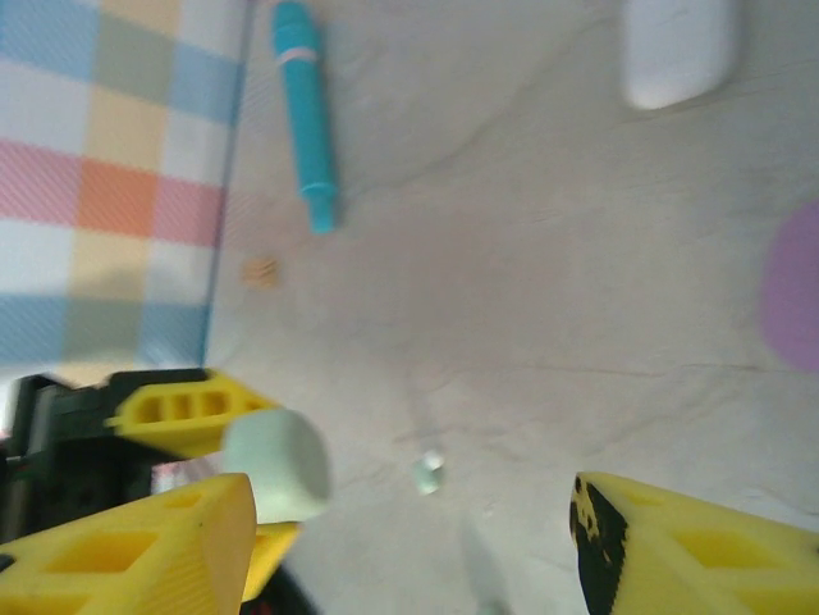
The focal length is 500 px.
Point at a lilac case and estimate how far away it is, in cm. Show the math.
Position in the image: (795, 282)
Edge pixels: (789, 219), (789, 361)
Apparent size = 361 - 219 = 142 px
Physical size ≈ 5.4 cm
Distance from the camera = focal length * physical size / apparent size = 500 * 5.4 / 142 = 19.0 cm
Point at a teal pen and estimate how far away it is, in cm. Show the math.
Position in the image: (305, 109)
Edge pixels: (288, 119), (327, 112)
Apparent size = sqrt((327 - 288)^2 + (119 - 112)^2) = 40 px
Physical size ≈ 3.6 cm
Distance from the camera = focal length * physical size / apparent size = 500 * 3.6 / 40 = 45.0 cm
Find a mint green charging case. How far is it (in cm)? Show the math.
Position in the image: (274, 464)
Edge pixels: (272, 409), (280, 521)
Apparent size = sqrt((280 - 272)^2 + (521 - 409)^2) = 112 px
Physical size ≈ 4.0 cm
Distance from the camera = focal length * physical size / apparent size = 500 * 4.0 / 112 = 17.9 cm
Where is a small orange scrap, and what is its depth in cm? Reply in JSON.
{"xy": [261, 270], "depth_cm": 53.8}
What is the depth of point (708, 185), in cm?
21.2
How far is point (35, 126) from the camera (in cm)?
58.0
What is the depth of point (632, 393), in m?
0.231
